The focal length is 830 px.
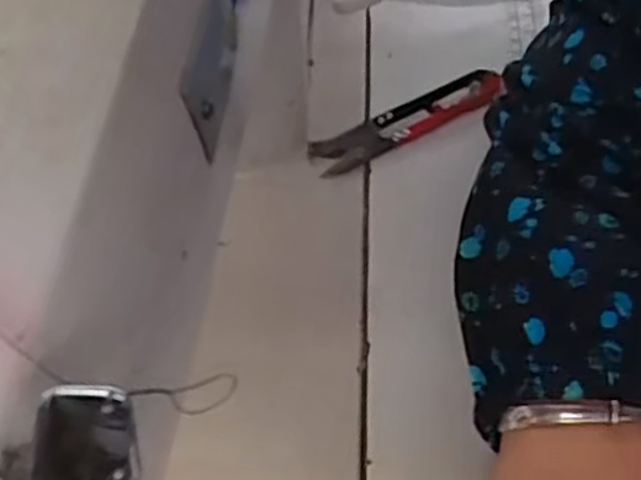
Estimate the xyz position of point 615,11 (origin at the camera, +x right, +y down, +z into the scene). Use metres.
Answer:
(0.122, -0.094, 0.339)

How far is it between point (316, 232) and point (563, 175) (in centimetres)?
12.4

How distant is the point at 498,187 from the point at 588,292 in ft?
0.200

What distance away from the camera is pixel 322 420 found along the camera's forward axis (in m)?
0.337

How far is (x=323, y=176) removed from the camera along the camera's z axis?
0.403 meters

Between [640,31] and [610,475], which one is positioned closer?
[610,475]

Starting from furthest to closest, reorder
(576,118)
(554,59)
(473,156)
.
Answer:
(473,156)
(554,59)
(576,118)

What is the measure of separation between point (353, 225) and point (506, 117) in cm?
8.8

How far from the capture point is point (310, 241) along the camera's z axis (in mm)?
389

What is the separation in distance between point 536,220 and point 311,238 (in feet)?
0.407

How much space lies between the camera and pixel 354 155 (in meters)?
0.410

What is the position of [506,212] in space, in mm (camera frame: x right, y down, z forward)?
(69, -10, 307)

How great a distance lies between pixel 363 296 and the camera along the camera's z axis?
0.366m

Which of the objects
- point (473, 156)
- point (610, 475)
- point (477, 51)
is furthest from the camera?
point (477, 51)

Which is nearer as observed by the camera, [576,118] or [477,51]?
[576,118]

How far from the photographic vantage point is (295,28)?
0.350 m

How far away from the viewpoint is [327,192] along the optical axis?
39.9 centimetres

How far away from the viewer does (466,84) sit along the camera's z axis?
0.433 meters

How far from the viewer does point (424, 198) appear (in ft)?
1.307

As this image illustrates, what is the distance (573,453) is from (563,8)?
207 mm

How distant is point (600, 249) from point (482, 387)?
0.210 ft

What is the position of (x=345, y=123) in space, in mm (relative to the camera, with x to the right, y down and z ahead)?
(14, -63, 453)

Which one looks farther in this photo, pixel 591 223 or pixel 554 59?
pixel 554 59
